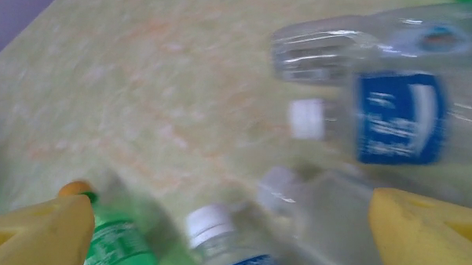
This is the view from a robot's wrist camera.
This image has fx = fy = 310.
<question>Give the lateral move that would center the gripper on the green bottle at (118, 252).</question>
<answer>The lateral move that lines the hand up with the green bottle at (118, 252) is 7.4 cm to the left.</answer>
<question>Give the along-axis distance from the fingertip plane to the green bottle at (118, 252).</question>
<answer>The gripper's remaining advance to be level with the green bottle at (118, 252) is 7.0 cm.</answer>
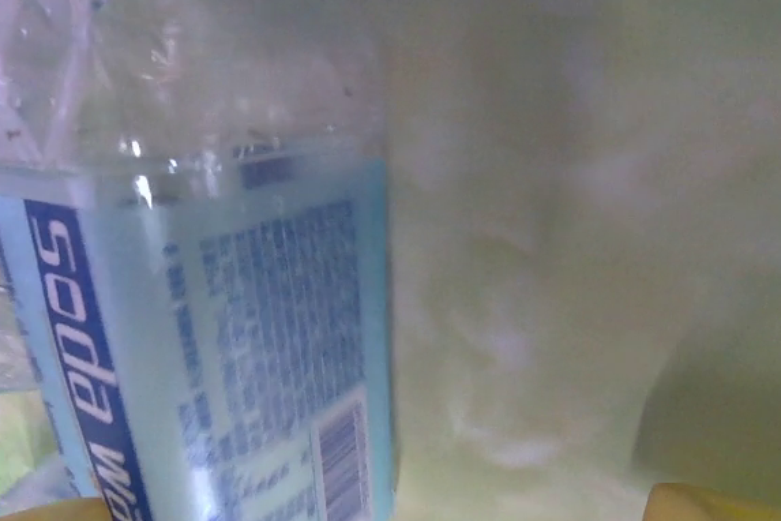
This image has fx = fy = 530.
<question>Give the lateral move that would center the gripper on the blue-capped bottle at (229, 261).</question>
<answer>The lateral move that lines the hand up with the blue-capped bottle at (229, 261) is 2.2 cm to the left.</answer>
<question>Give the along-axis distance from the fingertip plane to the blue-capped bottle at (229, 261).</question>
<answer>The gripper's remaining advance to be level with the blue-capped bottle at (229, 261) is 0.6 cm.</answer>
